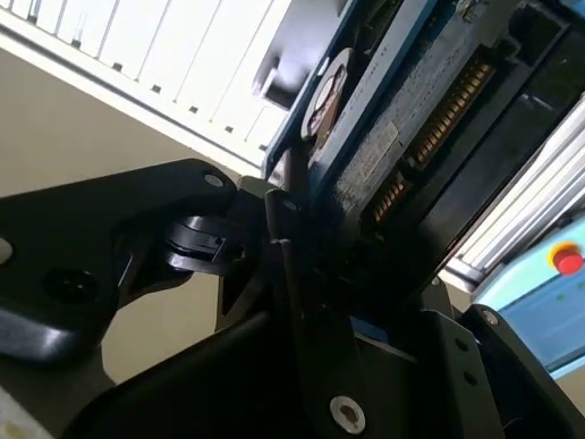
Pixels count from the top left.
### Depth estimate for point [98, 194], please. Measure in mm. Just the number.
89

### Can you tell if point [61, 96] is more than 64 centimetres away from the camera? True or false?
True

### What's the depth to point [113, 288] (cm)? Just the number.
7.3

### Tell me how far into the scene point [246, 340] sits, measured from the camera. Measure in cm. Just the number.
8.2

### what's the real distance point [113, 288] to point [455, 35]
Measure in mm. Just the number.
89

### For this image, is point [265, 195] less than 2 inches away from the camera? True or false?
False

